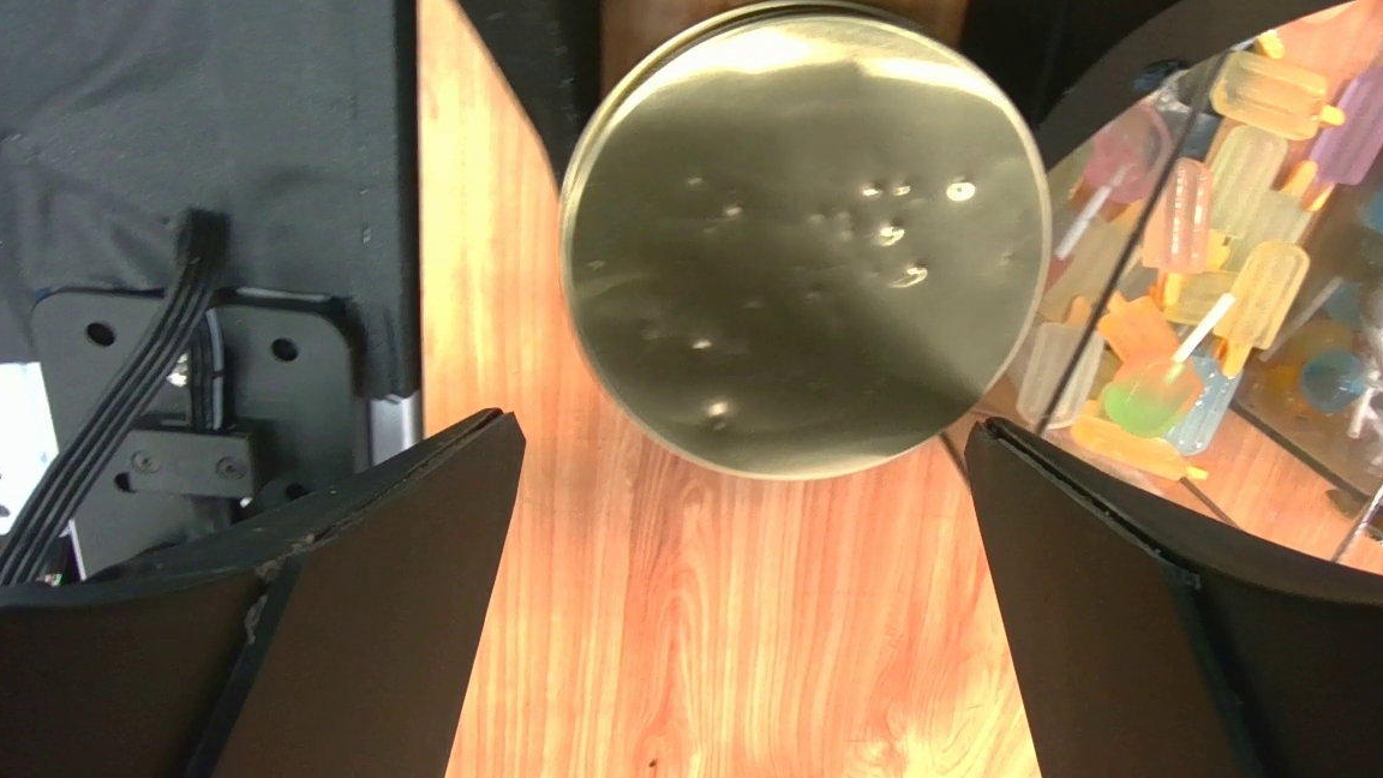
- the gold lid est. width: 8.2 centimetres
